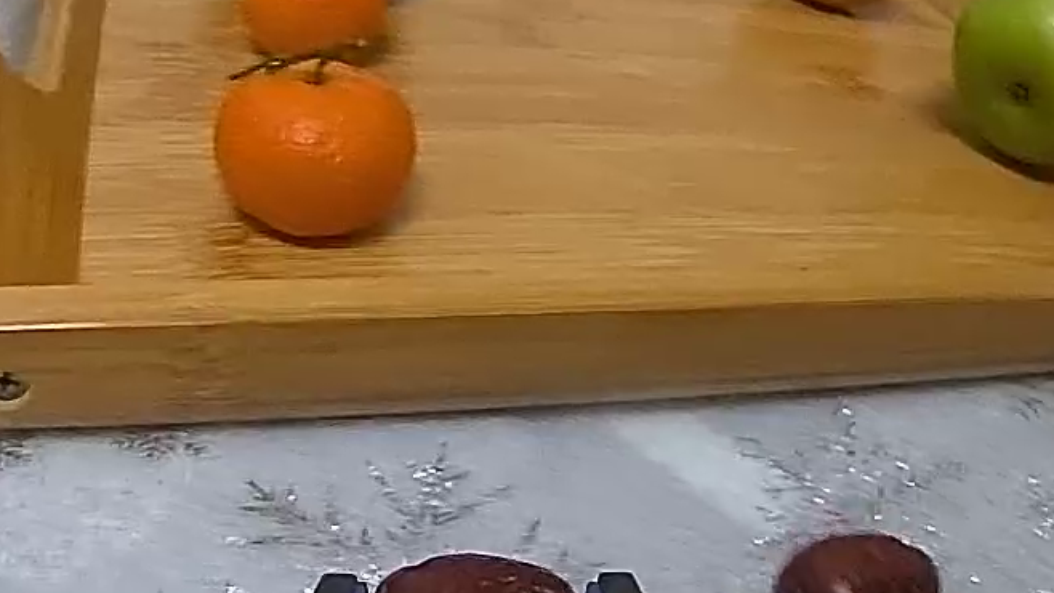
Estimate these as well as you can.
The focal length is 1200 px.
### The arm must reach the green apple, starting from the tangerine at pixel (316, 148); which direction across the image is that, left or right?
Right.

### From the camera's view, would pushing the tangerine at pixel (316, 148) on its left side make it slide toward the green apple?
Yes.

